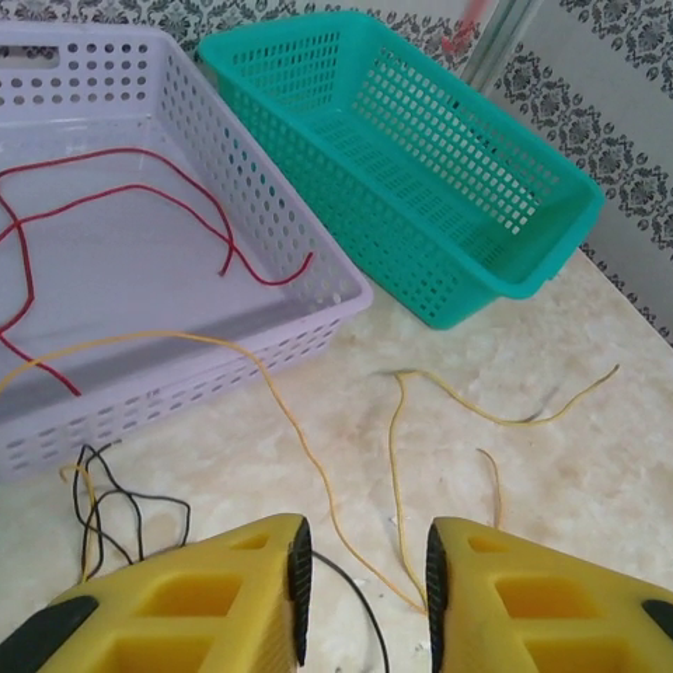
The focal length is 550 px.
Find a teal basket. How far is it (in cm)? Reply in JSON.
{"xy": [450, 204], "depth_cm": 63.5}
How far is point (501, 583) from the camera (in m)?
0.070
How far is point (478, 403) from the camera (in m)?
0.475
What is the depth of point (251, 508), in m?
0.351
